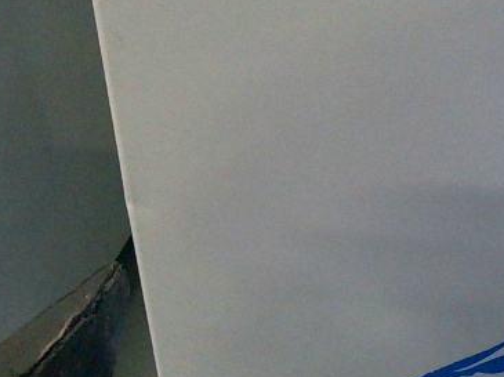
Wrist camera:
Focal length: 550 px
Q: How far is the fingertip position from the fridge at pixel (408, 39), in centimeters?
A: 7.6 centimeters
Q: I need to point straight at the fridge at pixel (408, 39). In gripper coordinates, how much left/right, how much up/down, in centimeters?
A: right 2.1 centimeters; up 2.6 centimeters
